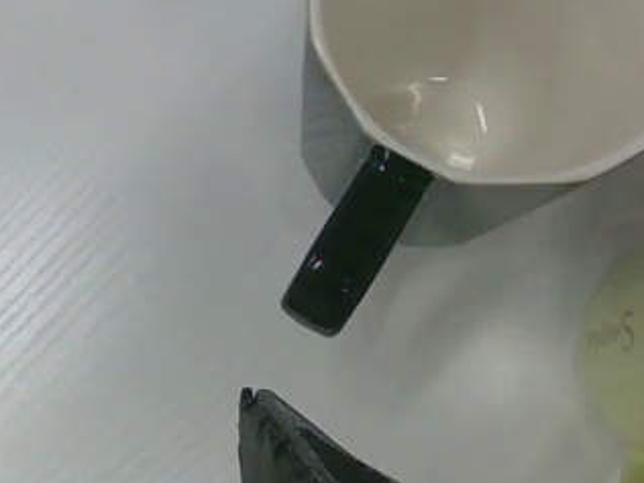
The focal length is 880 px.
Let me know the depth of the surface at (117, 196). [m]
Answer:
Its depth is about 0.296 metres.
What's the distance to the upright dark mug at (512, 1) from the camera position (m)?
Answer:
The camera is 0.262 metres from the upright dark mug at (512, 1).
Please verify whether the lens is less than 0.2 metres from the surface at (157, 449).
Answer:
no
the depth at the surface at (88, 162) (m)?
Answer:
Depth: 0.297 metres.
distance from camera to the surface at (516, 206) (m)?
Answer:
About 0.218 metres.
